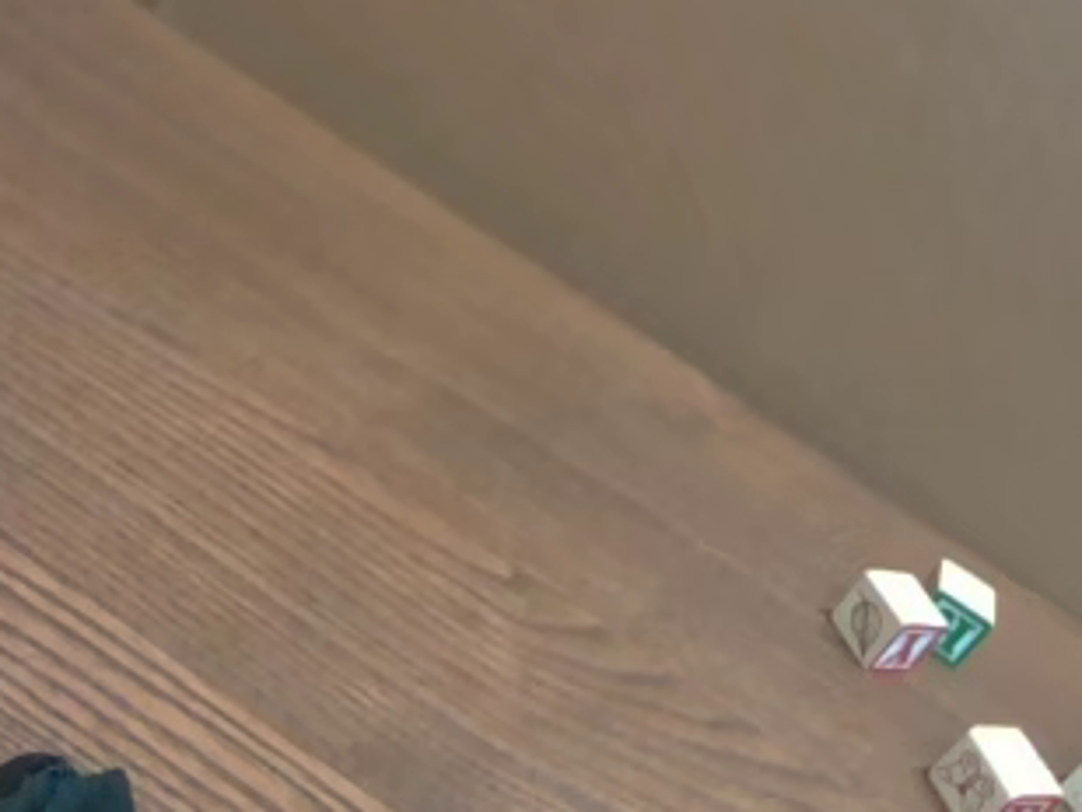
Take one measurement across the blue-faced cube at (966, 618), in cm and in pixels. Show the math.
Physical size ~ 4.1 cm
Opposite edges: (966, 568), (966, 659)
Apparent size = 659 - 568 = 91 px
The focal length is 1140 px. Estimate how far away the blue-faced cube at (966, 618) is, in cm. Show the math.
Distance = focal length * physical size / apparent size = 1140 * 4.1 / 91 = 51.4 cm
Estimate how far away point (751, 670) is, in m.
0.430
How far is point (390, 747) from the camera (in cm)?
31.4
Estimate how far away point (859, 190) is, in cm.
59.8
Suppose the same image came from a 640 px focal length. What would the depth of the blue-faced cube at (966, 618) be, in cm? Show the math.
Distance = focal length * physical size / apparent size = 640 * 4.1 / 91 = 28.8 cm
